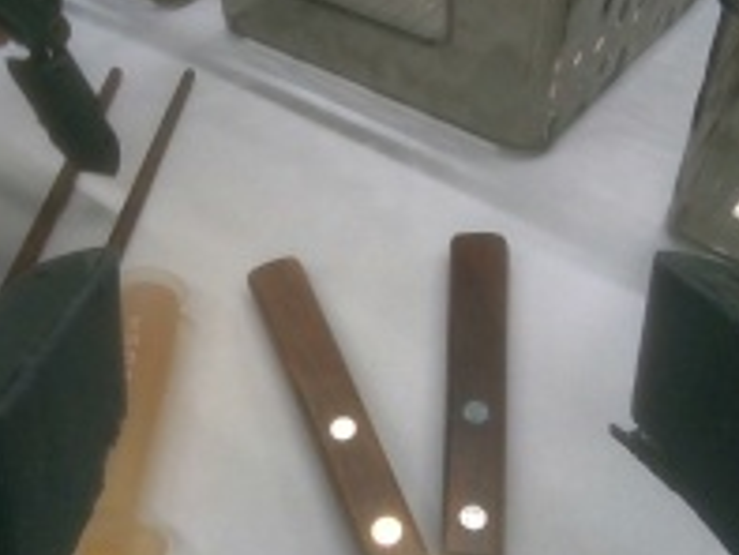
The distance between the lens and the point at 181,9 is 35.1 centimetres.
Subtracting the depth of the point at 455,335 from that of the point at 628,46 gives 7.6 centimetres.
Between the point at 88,410 and the point at 140,500, the nearer to the camera turns out to be the point at 88,410.
The depth of the point at 722,35 is 19.6 centimetres.
